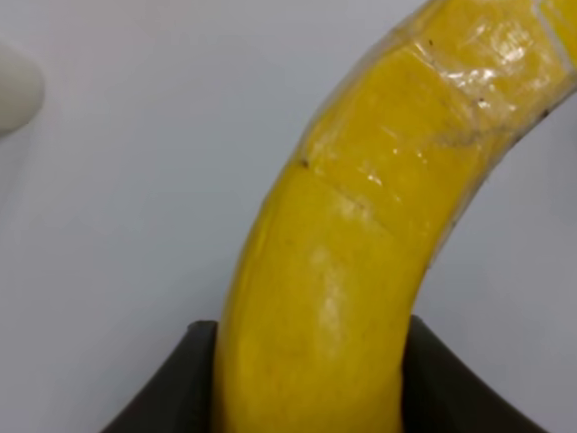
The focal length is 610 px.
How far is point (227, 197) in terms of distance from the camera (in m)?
0.332

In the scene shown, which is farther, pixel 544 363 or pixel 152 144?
pixel 152 144

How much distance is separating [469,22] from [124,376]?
0.289m

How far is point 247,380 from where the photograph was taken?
88 mm

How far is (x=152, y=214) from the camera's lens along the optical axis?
0.336 m

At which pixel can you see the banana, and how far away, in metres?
[365,211], 0.087 metres

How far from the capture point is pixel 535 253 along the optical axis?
1.026 feet

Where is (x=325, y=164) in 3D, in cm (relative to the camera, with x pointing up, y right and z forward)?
(0.8, 0.5, 8.9)

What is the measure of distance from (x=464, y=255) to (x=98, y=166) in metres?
0.204

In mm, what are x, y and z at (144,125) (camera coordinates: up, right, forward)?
(51, -80, 341)

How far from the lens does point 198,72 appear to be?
340 mm

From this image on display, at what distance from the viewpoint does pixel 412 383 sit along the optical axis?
98 mm

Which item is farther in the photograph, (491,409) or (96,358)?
(96,358)

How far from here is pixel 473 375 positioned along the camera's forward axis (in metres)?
0.091

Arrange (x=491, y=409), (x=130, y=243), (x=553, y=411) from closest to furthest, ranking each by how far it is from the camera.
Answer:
(x=491, y=409), (x=553, y=411), (x=130, y=243)

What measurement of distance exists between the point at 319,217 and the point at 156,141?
267mm

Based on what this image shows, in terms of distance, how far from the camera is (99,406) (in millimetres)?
331

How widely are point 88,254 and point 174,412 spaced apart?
270 millimetres
